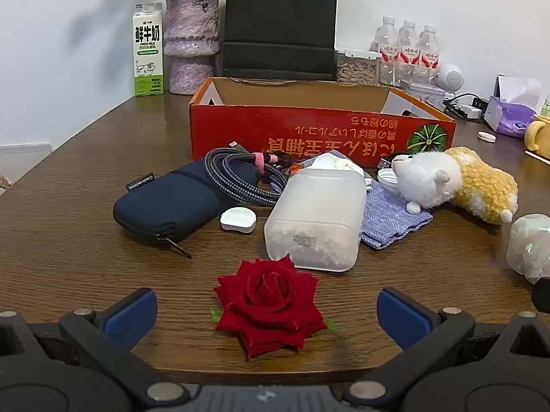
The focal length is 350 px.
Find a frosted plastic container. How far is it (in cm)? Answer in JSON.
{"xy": [317, 220], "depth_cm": 22.3}
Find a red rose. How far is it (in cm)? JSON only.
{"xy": [271, 305], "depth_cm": 17.8}
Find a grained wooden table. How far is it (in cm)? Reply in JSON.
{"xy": [39, 229], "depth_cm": 27.0}
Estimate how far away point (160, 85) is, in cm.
78.8
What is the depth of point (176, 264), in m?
0.244
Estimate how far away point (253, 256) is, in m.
0.257
